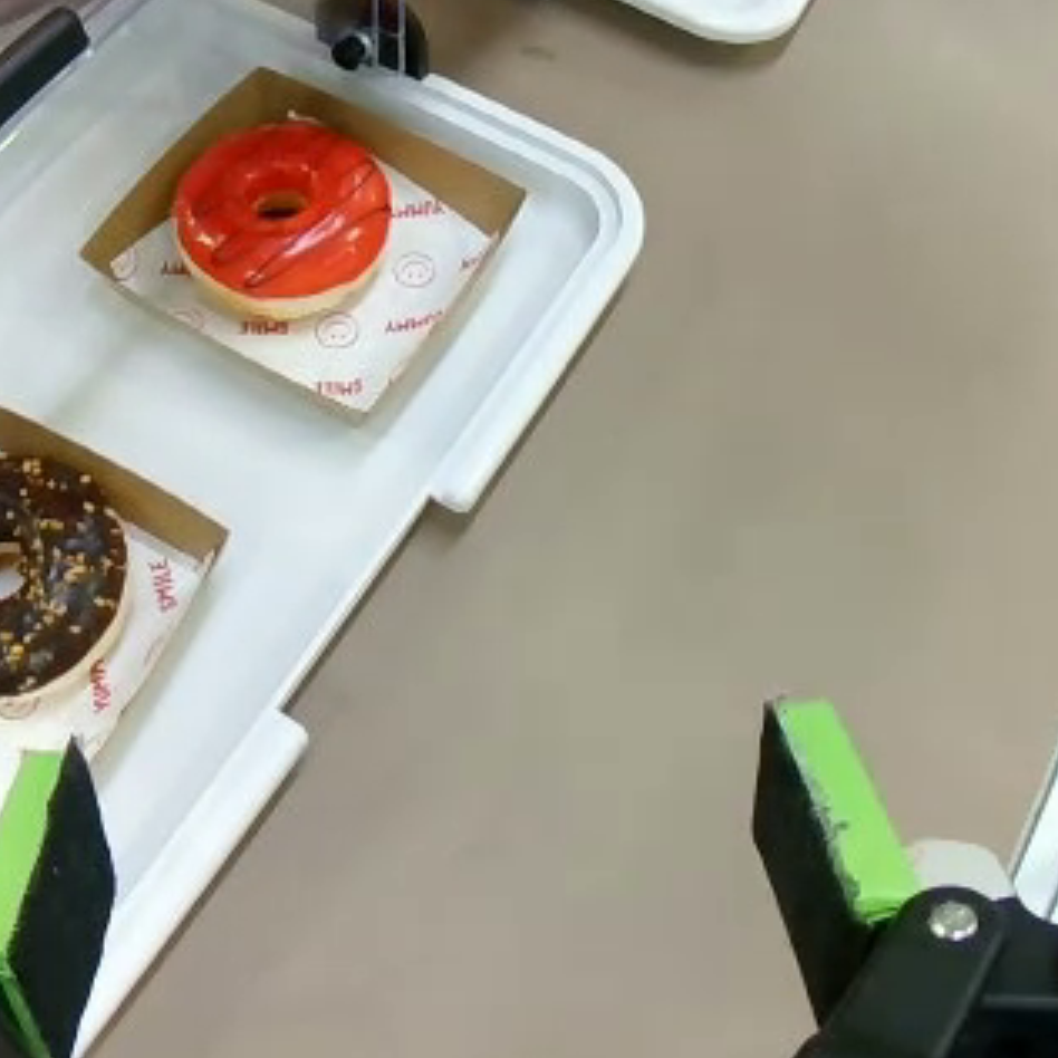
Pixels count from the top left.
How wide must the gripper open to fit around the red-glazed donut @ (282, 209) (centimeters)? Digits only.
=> 9
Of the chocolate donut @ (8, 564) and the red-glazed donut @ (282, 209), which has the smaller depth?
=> chocolate donut
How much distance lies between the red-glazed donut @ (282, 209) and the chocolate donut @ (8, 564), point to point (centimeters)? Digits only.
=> 19
